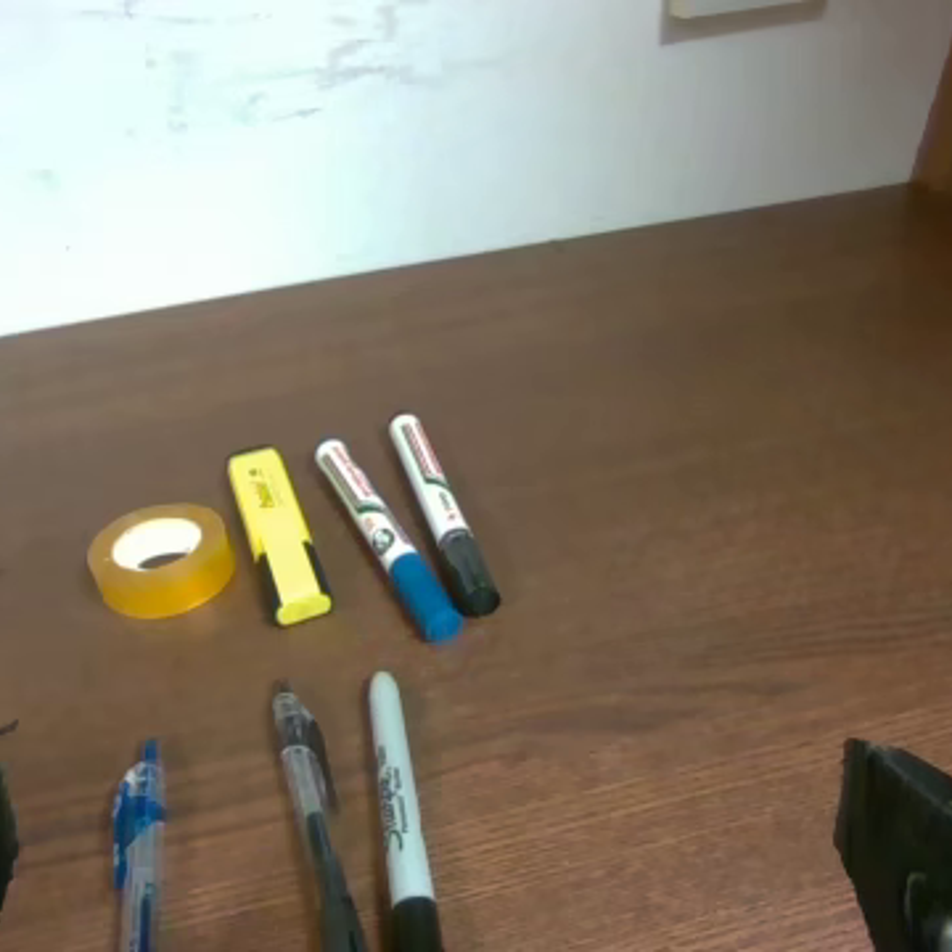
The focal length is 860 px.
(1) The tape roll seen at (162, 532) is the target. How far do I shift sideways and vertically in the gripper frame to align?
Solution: left by 11.9cm and down by 10.6cm
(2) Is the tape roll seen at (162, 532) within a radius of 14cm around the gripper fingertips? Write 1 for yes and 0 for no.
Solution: 0
